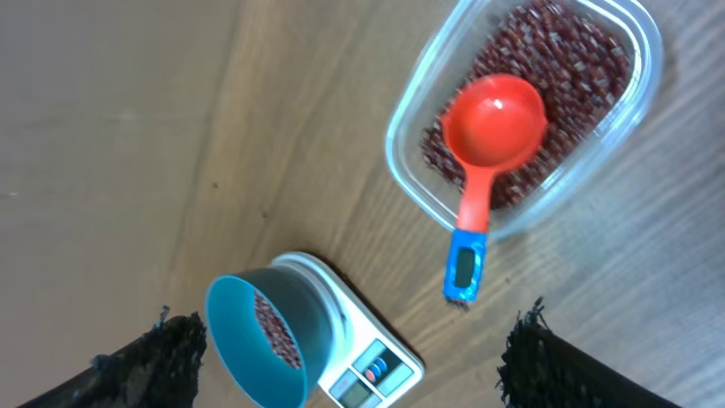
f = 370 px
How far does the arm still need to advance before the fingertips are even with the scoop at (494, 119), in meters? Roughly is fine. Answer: 0.19 meters.
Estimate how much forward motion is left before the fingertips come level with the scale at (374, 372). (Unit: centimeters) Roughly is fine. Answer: 23 centimeters.
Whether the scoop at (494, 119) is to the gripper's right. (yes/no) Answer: Yes.
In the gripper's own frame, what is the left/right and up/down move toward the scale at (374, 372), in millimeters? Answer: 15 millimeters right / 279 millimeters down.
